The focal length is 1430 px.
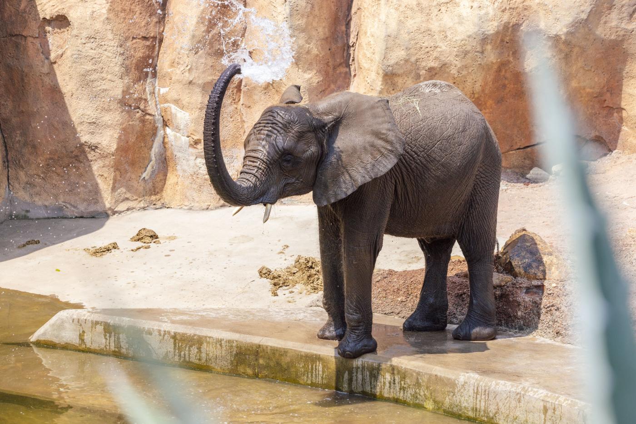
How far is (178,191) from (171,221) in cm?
153

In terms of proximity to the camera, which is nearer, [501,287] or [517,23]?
[501,287]

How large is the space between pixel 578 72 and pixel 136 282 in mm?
7367

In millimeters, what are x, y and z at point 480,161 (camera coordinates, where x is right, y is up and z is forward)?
(1200, 375, 10555)

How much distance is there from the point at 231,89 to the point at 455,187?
38.6 ft

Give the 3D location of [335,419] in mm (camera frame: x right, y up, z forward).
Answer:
(101, -1225, 8469)

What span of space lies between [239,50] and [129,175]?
253 cm

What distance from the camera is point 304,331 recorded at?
10.8 m

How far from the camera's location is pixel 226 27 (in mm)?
21578

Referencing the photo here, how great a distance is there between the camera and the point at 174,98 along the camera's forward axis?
21.5m

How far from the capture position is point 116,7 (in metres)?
20.8

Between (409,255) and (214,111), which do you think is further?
(409,255)

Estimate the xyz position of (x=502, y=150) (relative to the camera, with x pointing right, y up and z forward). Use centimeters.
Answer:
(270, 90, 2097)

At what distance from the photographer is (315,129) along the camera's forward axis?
916cm

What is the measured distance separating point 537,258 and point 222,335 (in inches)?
111

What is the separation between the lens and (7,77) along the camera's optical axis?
21.0 meters

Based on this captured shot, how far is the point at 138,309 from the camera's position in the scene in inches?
484

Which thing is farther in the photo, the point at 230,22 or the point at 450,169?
the point at 230,22

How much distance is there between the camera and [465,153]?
10.1m

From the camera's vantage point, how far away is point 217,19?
21.4 m

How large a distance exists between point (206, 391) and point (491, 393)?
7.32ft

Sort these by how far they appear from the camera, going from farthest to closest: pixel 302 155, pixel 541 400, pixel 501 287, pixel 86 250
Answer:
pixel 86 250, pixel 501 287, pixel 302 155, pixel 541 400

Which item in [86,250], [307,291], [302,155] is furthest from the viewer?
[86,250]
